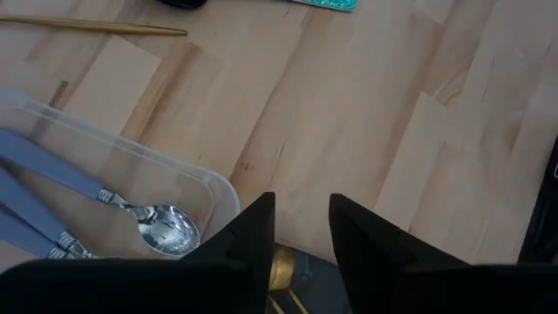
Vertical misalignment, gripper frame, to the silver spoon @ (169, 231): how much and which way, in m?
Roughly 0.067 meters down.
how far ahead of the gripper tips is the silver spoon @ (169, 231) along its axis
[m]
I'd say 0.083 meters.
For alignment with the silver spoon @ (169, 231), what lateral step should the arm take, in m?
My estimate is 0.094 meters left.
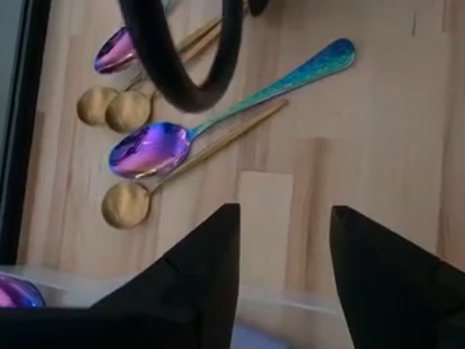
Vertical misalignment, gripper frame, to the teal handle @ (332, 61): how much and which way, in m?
Roughly 0.015 meters up.
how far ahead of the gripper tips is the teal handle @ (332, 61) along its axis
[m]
I'd say 0.199 meters.
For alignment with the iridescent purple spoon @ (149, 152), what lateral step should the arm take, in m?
My estimate is 0.090 meters left.
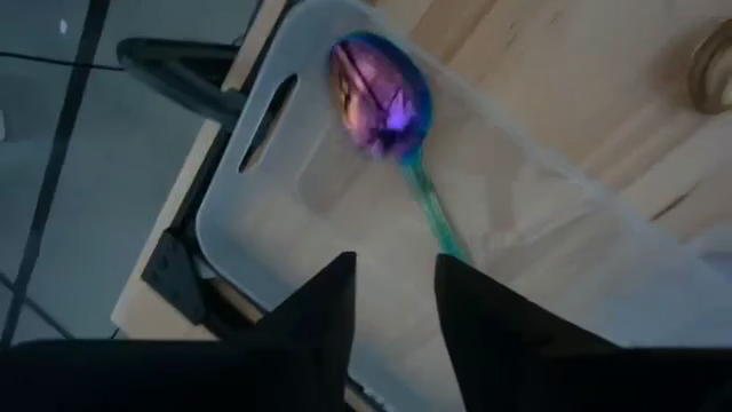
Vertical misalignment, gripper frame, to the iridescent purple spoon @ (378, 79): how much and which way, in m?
Roughly 0.053 meters up.
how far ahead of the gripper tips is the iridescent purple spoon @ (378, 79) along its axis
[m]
I'd say 0.090 meters.
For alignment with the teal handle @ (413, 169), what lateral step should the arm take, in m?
My estimate is 0.016 meters right.
